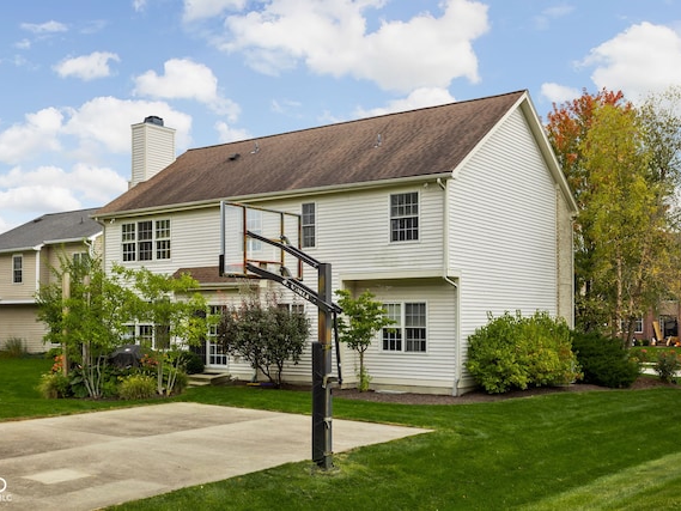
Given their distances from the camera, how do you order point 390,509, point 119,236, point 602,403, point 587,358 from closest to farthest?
point 390,509
point 602,403
point 587,358
point 119,236

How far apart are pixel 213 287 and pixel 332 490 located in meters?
14.1

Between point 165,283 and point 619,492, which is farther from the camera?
point 165,283

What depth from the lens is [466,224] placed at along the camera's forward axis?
835 inches

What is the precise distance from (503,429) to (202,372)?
446 inches

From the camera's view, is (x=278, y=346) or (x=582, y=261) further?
(x=582, y=261)

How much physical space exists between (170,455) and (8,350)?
28.6m

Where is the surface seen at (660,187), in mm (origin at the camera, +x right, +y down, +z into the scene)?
(10526, -2248, 26539)

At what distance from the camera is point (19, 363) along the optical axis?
32678mm

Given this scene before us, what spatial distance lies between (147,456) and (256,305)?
9.87 metres

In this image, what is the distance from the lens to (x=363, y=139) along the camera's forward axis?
975 inches

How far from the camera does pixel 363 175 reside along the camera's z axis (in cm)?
2195

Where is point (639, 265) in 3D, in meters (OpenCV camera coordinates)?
(9.95, 0.32, 26.79)

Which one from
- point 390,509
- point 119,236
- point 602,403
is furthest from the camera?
point 119,236

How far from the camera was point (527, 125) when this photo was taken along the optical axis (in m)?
24.5

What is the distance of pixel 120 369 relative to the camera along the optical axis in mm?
21152

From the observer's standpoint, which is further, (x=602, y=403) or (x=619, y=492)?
(x=602, y=403)

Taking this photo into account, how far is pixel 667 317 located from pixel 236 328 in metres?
46.1

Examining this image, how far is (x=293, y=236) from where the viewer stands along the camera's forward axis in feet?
46.5

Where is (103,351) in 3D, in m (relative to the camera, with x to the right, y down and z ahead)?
(-5.86, 2.37, 19.92)

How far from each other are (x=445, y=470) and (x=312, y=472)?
2.28m

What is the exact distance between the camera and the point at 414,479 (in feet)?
37.9

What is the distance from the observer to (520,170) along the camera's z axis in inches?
955
